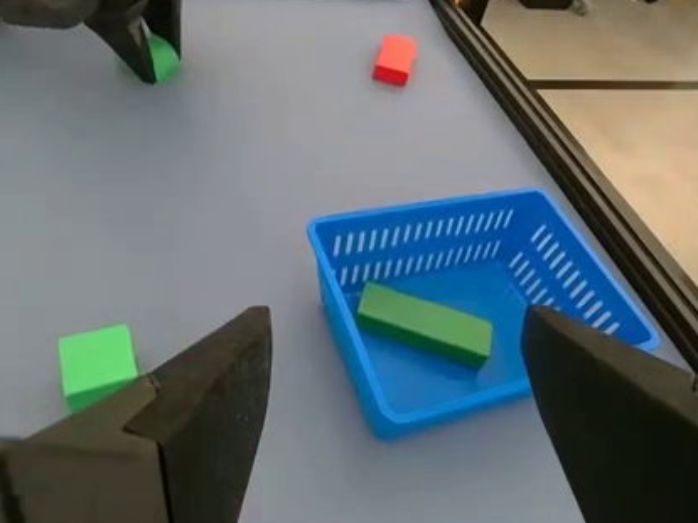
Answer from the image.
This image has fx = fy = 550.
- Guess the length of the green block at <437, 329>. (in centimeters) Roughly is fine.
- End to end, the green block at <437, 329> spans about 7 cm.
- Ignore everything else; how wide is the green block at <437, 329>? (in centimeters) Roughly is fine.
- To grasp the green block at <437, 329>, the gripper must open about 3 cm.
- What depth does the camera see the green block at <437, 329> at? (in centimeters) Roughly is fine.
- The camera sees the green block at <437, 329> at a depth of 29 cm.
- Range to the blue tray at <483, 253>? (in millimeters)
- Looking through the camera, the blue tray at <483, 253> is about 341 mm away.
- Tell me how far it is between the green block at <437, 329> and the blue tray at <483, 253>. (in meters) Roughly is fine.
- The green block at <437, 329> and the blue tray at <483, 253> sit about 0.07 m from each other.
